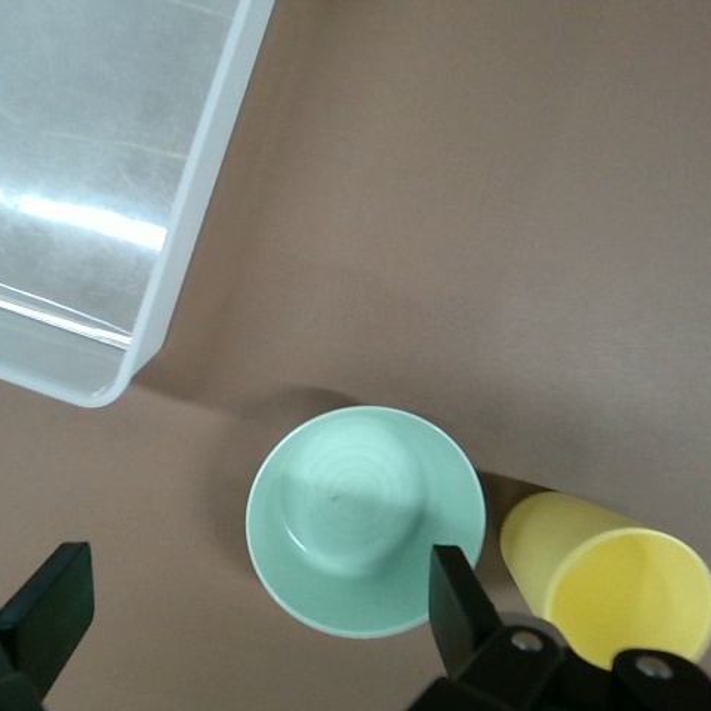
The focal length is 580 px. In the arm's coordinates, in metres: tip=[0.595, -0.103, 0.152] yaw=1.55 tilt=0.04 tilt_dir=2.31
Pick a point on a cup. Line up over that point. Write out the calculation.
Cup: pixel (622, 585)
Where the gripper would land: (269, 461)
Gap right in the image ≈ 0.190 m
Gap up in the image ≈ -0.071 m
Image right, in the arm's axes = (cos(yaw), sin(yaw)) = (cos(1.55), sin(1.55)) = (0.021, 1.000)
Image up, in the arm's axes = (-sin(yaw), cos(yaw)) = (-1.000, 0.021)
Move = gap right × image right + gap up × image up = 0.190 × (0.021, 1.000) + (-0.071) × (-1.000, 0.021) = (0.075, 0.189) m
Goal = tip + move = (0.595, -0.103) + (0.075, 0.189) = (0.670, 0.086) m
Length of the move = √(0.075² + 0.189²) = 0.203 m
Lined up before the move (within 0.02 m)? 0.203 ≥ 0.02, so no
